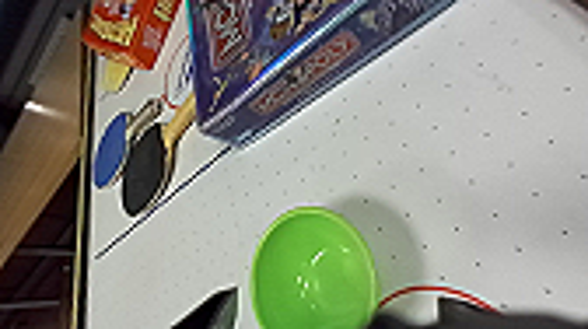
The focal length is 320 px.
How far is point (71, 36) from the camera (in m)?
1.249
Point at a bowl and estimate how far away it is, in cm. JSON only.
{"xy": [313, 271], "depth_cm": 28.4}
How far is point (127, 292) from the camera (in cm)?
49.5
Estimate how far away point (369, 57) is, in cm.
30.0
